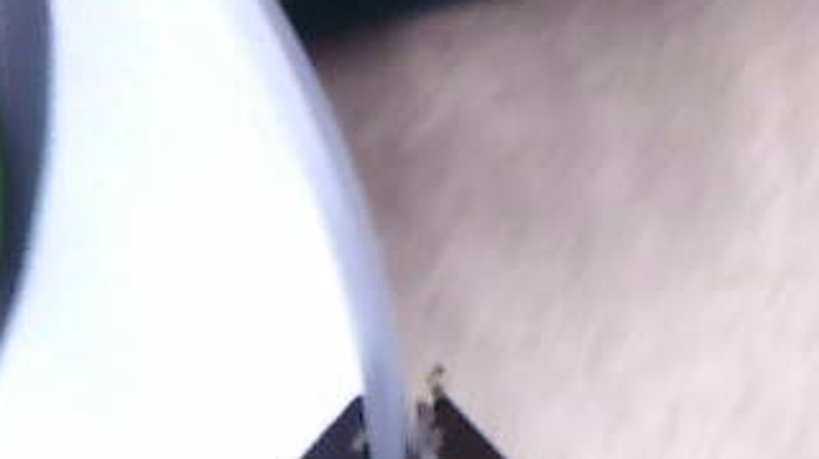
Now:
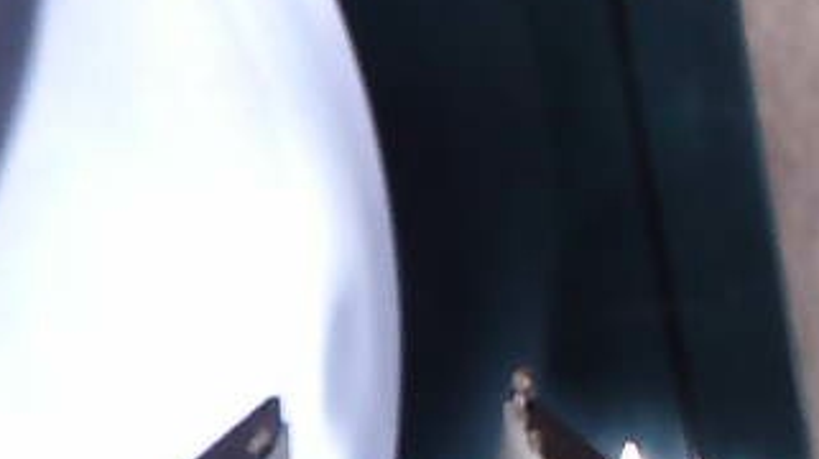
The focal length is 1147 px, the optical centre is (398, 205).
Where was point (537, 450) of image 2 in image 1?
on the gripper
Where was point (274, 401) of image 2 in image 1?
on the gripper
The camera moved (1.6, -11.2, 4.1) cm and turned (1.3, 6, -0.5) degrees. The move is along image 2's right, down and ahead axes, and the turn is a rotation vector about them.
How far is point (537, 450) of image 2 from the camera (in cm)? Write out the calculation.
Same point in image 1: it moves with the camera, so can't triangulate
Depth by eye ≈ 11.4 cm
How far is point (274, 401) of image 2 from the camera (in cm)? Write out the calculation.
Same point in image 1: it moves with the camera, so can't triangulate
Depth by eye ≈ 12.5 cm
